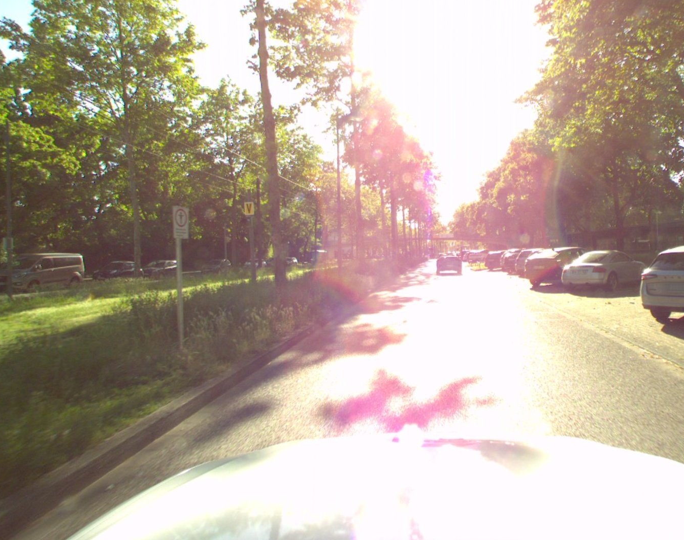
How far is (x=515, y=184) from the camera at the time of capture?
3824 centimetres

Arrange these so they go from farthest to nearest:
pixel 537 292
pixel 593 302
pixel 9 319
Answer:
1. pixel 537 292
2. pixel 9 319
3. pixel 593 302

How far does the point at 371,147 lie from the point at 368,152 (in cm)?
274

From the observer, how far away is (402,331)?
9588 mm

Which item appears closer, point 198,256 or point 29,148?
point 29,148

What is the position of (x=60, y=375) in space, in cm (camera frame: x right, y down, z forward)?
(-282, 105, 572)

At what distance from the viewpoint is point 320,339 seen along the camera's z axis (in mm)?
9098

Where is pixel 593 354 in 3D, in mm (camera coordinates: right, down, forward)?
(3707, 1238, 6782)

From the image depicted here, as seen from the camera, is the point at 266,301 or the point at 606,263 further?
the point at 606,263

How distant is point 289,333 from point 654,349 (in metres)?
5.92

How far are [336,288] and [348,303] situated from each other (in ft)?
2.72

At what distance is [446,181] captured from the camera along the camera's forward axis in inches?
2249

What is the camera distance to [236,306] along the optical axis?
1099 centimetres

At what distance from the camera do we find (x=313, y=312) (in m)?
10.9

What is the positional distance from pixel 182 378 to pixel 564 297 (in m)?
12.2

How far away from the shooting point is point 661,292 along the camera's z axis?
8.27 meters

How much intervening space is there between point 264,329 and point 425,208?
212ft

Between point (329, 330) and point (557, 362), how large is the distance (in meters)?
4.98

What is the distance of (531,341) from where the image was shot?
797 cm

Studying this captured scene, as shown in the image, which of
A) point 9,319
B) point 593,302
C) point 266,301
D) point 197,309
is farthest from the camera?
point 9,319

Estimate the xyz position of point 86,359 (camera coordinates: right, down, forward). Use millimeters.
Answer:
(-2709, 943, 6009)

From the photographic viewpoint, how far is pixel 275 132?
38.0 ft

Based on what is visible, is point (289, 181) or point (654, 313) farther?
point (289, 181)
